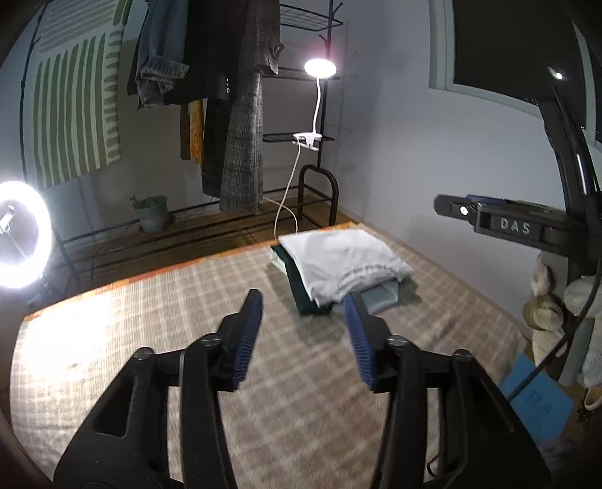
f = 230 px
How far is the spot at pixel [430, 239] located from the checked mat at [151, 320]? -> 125.0 centimetres.
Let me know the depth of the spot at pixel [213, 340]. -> 8.0 centimetres.
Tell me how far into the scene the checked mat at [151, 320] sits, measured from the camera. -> 36.6 centimetres.
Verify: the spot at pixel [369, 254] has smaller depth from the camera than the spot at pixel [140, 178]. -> Yes.
